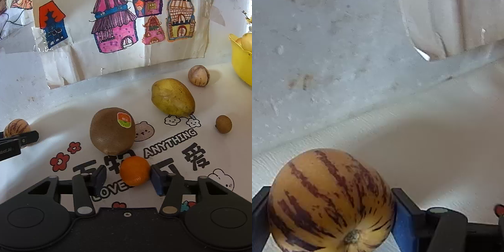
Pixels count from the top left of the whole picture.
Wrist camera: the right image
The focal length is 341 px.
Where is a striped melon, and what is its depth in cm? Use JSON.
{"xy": [331, 208], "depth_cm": 11.1}
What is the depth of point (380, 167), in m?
0.196
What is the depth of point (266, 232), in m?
0.115
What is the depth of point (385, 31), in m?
0.205
